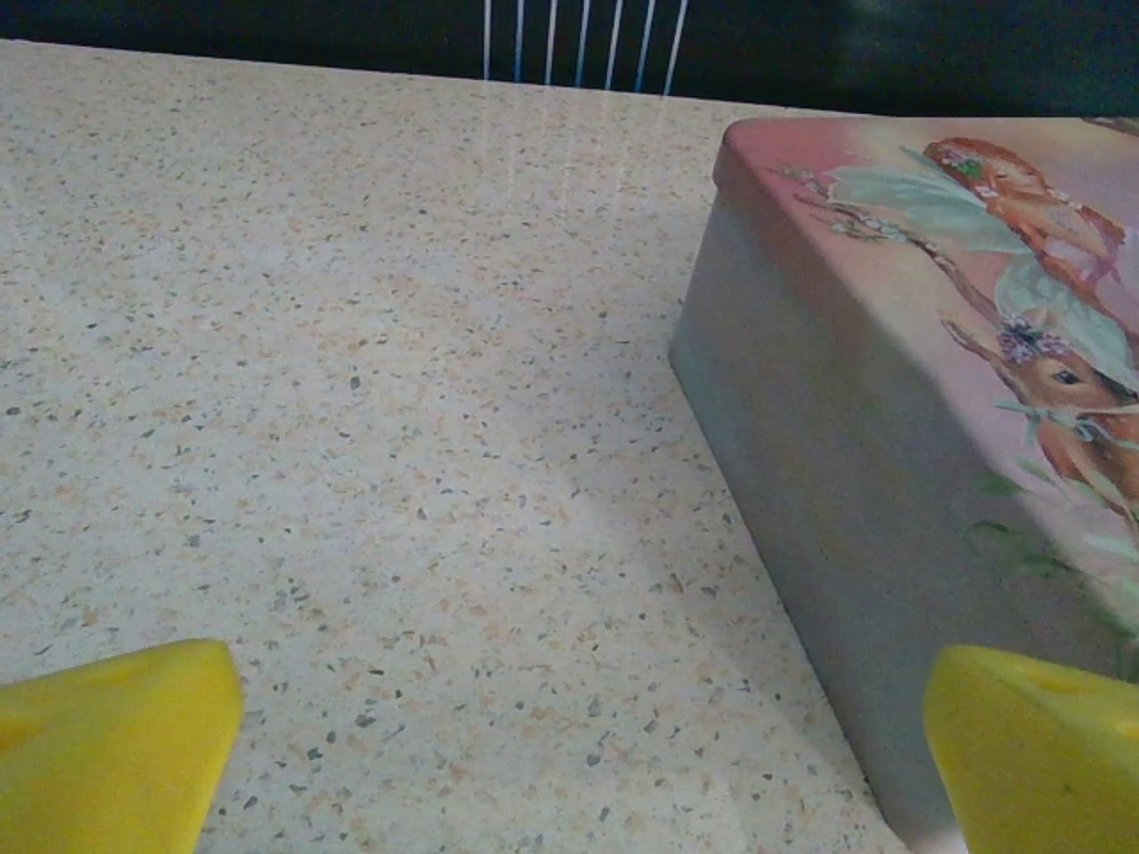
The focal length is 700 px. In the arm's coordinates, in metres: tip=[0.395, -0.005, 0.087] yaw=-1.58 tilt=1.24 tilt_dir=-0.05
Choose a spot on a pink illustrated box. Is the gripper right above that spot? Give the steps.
Pink illustrated box: at (908, 342)
Going straight down, the gripper lands at: (534, 827)
Gap right in the image ≈ 0.063 m
Gap up in the image ≈ 0.067 m
Image right, in the arm's axes = (cos(yaw), sin(yaw)) = (cos(-1.58), sin(-1.58)) = (-0.009, -1.000)
Image up, in the arm's axes = (-sin(yaw), cos(yaw)) = (1.000, -0.009)
Move = gap right * image right + gap up * image up = 0.063 * (-0.009, -1.000) + 0.067 * (1.000, -0.009) = (0.066, -0.064) m
Target = tip + move = (0.395, -0.005) + (0.066, -0.064) = (0.461, -0.069) m
Length of the move = sqrt(0.066^2 + (-0.064)^2) = 0.092 m
Lined up (within 0.02 m)? 0.092 >= 0.02, so no
